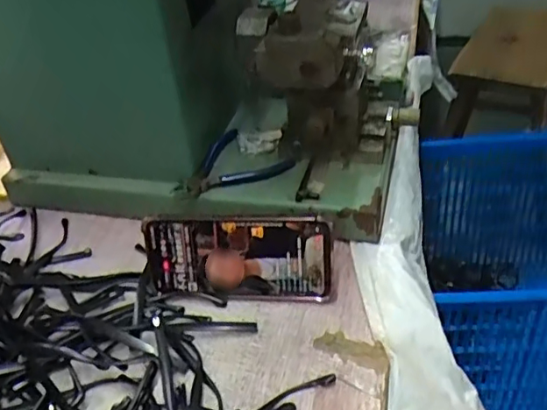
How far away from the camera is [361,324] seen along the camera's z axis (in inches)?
19.01

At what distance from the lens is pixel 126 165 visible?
0.610m

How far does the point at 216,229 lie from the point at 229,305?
7.4 centimetres

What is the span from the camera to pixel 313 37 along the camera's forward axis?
1.648 ft

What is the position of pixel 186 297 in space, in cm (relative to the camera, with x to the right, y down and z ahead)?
(-7.9, 8.3, 51.7)

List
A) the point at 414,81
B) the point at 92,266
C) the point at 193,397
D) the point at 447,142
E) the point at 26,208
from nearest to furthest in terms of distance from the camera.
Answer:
the point at 193,397
the point at 92,266
the point at 26,208
the point at 414,81
the point at 447,142

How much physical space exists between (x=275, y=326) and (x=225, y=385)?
6.8cm

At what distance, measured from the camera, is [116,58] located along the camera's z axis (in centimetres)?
53.7

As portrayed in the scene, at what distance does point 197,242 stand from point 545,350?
80.9cm

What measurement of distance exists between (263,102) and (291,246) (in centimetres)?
23.8

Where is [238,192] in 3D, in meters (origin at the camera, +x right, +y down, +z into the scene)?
(-0.035, -0.013, 0.580)

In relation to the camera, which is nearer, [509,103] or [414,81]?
[414,81]

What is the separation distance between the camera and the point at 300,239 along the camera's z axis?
1.595 ft

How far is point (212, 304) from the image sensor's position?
1.685 feet

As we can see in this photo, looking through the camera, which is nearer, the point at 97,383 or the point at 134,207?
the point at 97,383

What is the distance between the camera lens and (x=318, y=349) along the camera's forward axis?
469 mm

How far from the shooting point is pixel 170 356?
46.4 centimetres

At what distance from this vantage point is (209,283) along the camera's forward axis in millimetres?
513

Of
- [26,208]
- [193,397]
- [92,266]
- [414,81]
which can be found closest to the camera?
[193,397]

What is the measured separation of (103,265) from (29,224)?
0.124m

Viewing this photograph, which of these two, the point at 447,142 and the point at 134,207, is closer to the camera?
the point at 134,207

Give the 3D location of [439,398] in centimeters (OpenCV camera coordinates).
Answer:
(13.2, 15.3, 45.4)

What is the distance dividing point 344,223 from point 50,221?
32.3cm
